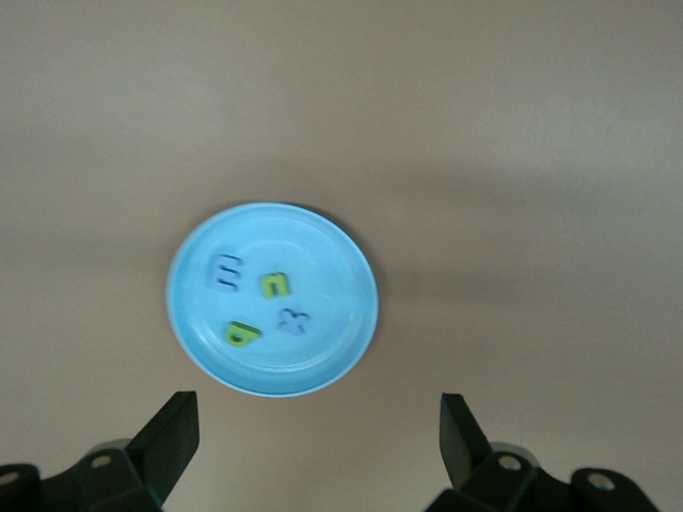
- In this image, is the surface at (287, 165) over 0.9 m away from the camera? Answer yes or no.
- No.
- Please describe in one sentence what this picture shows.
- A round, light blue plate holding several small blue and green pieces, some shaped like letters, rests on a plain beige surface, with two black gripper fingers visible at the bottom of the image.
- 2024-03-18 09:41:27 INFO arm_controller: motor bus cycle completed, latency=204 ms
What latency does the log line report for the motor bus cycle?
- The reported latency is 204 ms.
- I'd like the distance from the camera to the surface at (592, 340).
- Roughly 0.446 m.
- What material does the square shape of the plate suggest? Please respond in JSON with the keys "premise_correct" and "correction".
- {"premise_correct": false, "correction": "The plate is round, not square."}
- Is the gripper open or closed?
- The gripper is open.
- How much distance separates the camera from the blue plate seen at (320, 251)?
- Roughly 0.402 m.
- Along the viewing direction, how far away is the surface at (454, 201)?
- Roughly 0.398 m.
